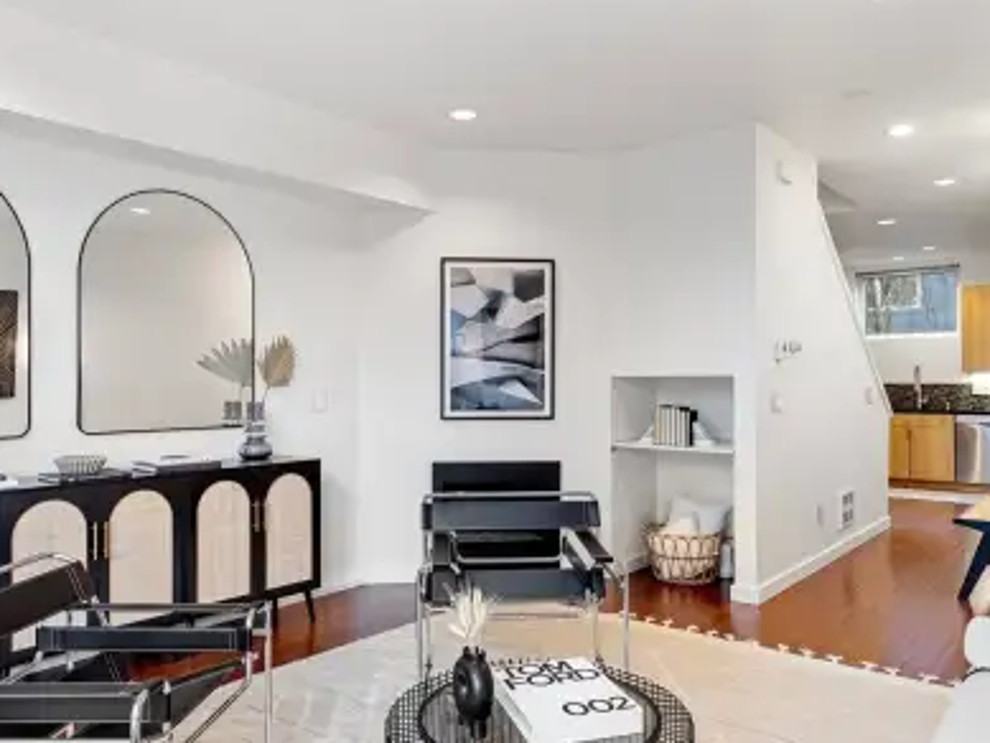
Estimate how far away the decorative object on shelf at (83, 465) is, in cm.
372.1
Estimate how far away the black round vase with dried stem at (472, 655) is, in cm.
211.5
